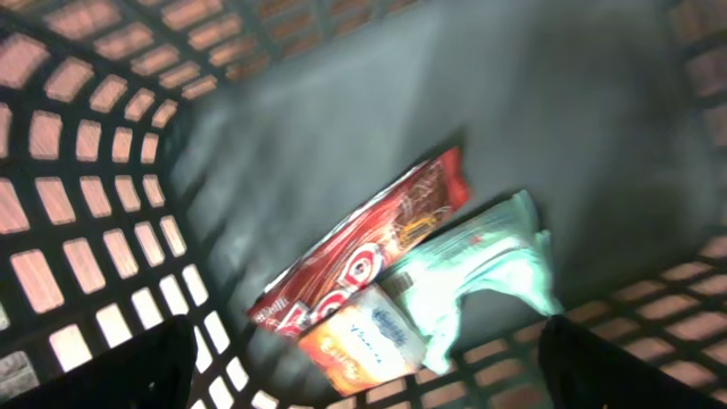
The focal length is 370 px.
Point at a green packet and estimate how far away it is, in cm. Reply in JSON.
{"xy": [489, 256], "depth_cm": 22.0}
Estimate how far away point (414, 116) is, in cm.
26.0
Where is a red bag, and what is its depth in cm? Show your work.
Position in the image: (379, 232)
Edge pixels: (344, 220), (383, 268)
Size in pixels = sqrt((383 - 344)**2 + (268 - 220)**2) = 62 px
Actual size ~ 3.8 cm
Depth = focal length * actual size / size in pixels = 370 * 3.8 / 62 = 22.7 cm
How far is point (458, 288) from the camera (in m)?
0.23
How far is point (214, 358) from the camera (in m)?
0.24
